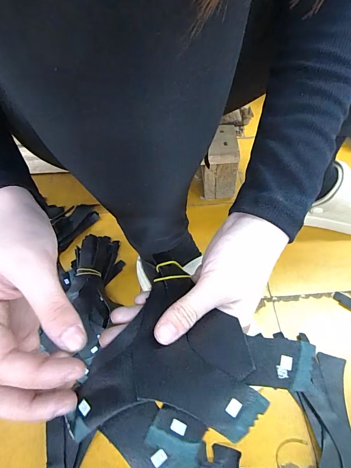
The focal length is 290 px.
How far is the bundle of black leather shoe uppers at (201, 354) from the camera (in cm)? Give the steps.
Opposite edges: (77, 387), (308, 385)
Real span ≈ 15.1 cm
Apparent span = sqrt((308 - 77)^2 + (387 - 385)^2) = 231 px
Depth = focal length * real span / apparent span = 290 * 15.1 / 231 = 19.0 cm
